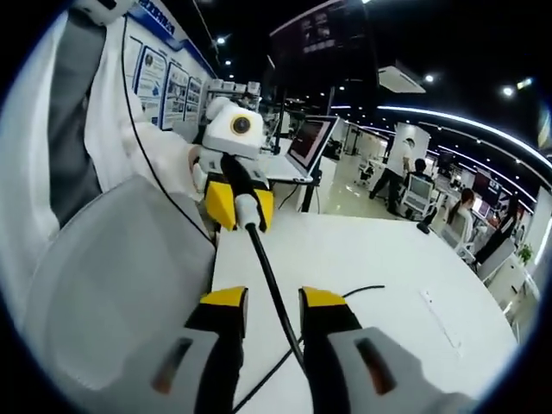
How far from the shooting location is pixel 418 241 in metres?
0.670

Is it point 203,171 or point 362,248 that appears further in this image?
point 362,248

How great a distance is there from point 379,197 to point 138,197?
4168mm

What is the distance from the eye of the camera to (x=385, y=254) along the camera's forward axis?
54.2 centimetres

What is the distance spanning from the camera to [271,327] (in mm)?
280

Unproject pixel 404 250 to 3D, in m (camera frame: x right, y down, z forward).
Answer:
(0.511, 0.177, 0.578)

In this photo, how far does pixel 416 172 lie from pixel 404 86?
1615 mm

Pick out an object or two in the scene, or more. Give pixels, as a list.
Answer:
- cable gland (243, 210)

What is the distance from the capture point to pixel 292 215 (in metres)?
0.692

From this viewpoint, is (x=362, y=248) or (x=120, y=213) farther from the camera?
(x=362, y=248)

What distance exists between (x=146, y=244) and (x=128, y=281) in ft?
0.221

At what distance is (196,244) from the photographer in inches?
14.05

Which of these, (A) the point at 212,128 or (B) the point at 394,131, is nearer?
(A) the point at 212,128

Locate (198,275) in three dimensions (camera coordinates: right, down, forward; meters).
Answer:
(-0.162, 0.145, 0.334)

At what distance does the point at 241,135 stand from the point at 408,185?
9.562 ft

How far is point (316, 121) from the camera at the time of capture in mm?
699

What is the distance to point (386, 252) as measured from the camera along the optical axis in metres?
0.557

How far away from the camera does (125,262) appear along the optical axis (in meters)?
0.163
